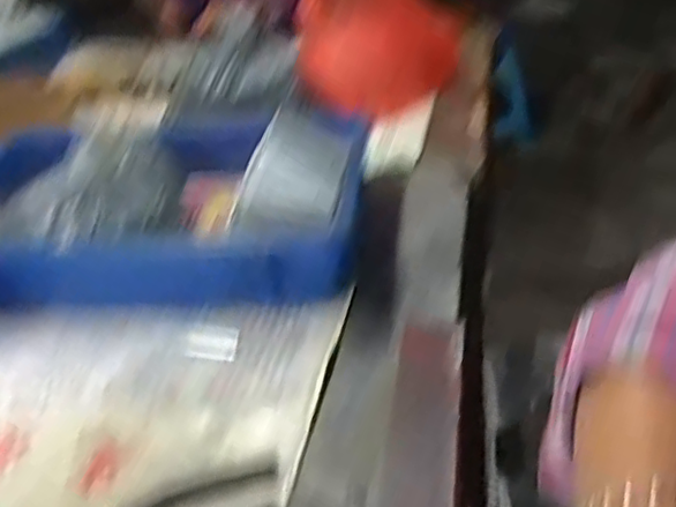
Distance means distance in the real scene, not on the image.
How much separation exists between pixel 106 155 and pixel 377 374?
0.341m

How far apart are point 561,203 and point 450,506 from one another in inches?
65.17

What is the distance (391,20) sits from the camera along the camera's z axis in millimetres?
1167

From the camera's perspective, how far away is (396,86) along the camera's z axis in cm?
132.7

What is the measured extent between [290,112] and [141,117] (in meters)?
0.315

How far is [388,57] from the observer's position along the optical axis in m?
1.261

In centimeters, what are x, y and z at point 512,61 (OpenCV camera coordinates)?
(45.8, -50.2, 195.3)

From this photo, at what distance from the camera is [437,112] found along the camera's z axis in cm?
89.8

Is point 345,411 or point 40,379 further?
point 40,379

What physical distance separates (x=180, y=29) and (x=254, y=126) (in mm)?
642

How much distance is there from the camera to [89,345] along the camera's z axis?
0.625 meters

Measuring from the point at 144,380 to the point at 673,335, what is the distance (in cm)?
42.0

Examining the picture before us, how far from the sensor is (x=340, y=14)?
1196mm

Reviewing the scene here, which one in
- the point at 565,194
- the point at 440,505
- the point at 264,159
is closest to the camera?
the point at 440,505

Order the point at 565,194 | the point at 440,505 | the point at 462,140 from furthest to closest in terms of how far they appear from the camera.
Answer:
the point at 565,194 → the point at 462,140 → the point at 440,505

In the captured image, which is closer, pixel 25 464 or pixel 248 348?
pixel 25 464

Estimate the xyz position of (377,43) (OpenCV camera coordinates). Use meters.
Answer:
(0.066, -0.348, 1.238)

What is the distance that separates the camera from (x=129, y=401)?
56.8 cm

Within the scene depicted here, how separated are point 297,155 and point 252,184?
75 millimetres

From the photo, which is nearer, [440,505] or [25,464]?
[440,505]

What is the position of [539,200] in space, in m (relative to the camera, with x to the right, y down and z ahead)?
(0.535, -0.141, 1.977)

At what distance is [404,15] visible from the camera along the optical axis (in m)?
1.141

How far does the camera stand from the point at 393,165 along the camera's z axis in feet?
2.791
